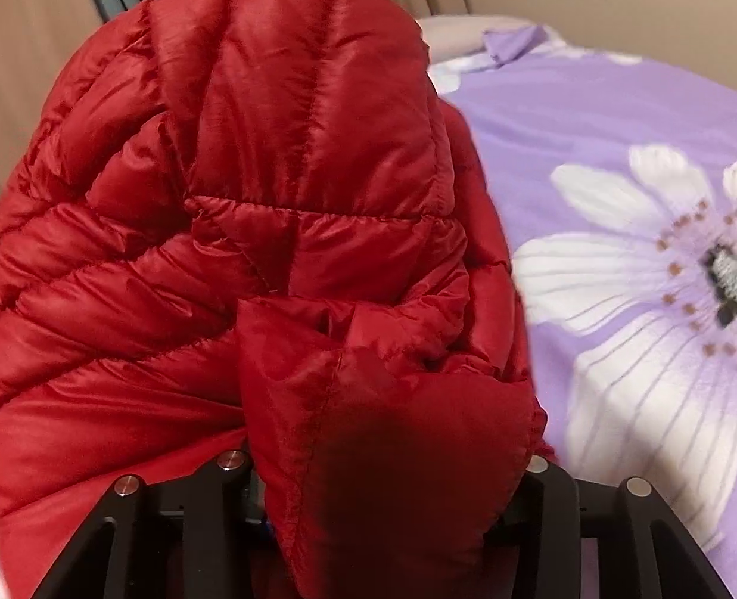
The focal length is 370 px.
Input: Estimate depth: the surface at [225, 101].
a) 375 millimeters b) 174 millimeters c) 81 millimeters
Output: c
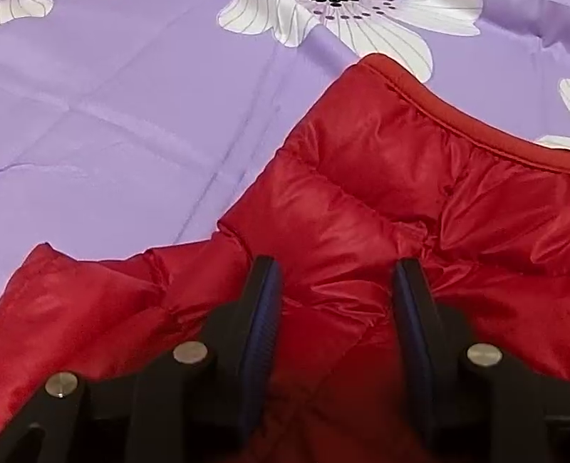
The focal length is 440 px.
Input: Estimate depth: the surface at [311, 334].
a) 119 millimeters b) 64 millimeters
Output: a
